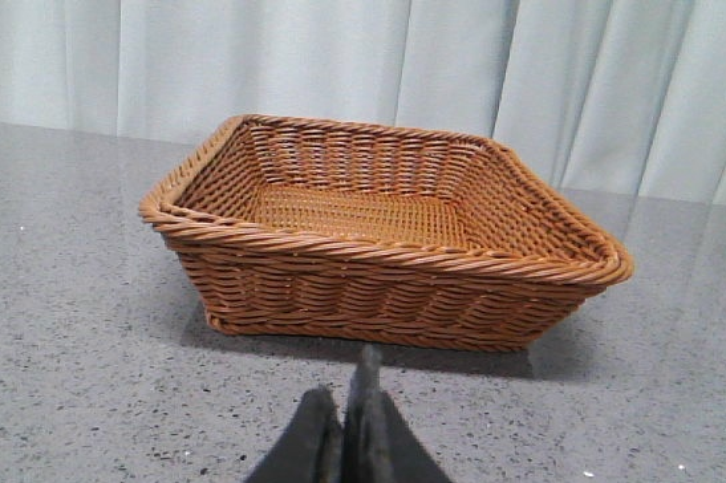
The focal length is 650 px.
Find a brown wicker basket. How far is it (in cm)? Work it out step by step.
Location: (378, 271)
Edge pixels: (140, 217), (625, 250)
Span in pixels = √((625 − 140)² + (250 − 217)²) = 486 px
Real span ≈ 23.9 cm
Depth = focal length × real span / span in pixels = 650 × 23.9 / 486 = 32.0 cm
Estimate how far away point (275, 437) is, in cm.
26.5
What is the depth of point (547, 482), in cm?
26.0
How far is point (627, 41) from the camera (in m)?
0.73
